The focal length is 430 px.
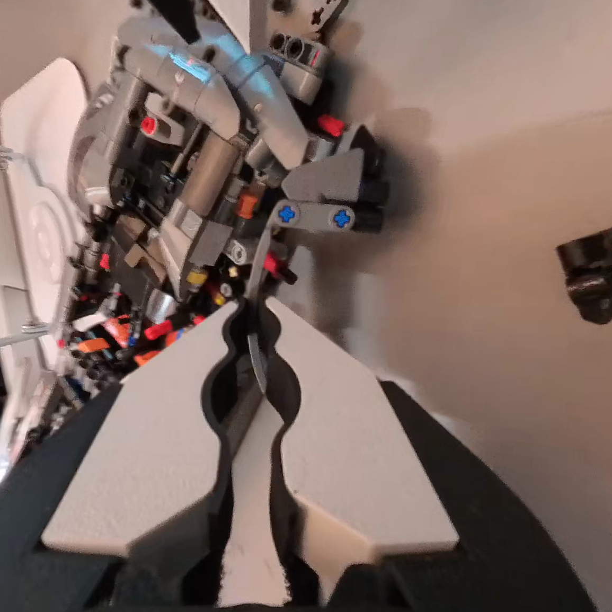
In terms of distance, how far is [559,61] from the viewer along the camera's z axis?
119 millimetres

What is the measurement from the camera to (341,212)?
0.428 feet

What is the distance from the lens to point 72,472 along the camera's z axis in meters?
0.067

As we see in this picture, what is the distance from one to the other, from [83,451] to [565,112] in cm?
13.5

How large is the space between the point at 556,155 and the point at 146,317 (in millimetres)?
159

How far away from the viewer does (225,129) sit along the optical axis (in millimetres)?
135

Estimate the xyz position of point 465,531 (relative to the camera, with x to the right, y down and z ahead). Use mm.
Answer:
(23, 35, 65)

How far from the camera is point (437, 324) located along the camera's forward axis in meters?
0.146

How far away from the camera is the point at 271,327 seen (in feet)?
0.382

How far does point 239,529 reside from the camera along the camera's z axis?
23.6 cm

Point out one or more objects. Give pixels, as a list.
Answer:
- dark grey headlight panel [259,277]

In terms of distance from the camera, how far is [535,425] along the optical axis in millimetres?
132

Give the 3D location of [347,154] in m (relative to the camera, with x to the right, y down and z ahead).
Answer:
(0.010, -0.041, 0.127)

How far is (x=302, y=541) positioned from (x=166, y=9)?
0.141 metres
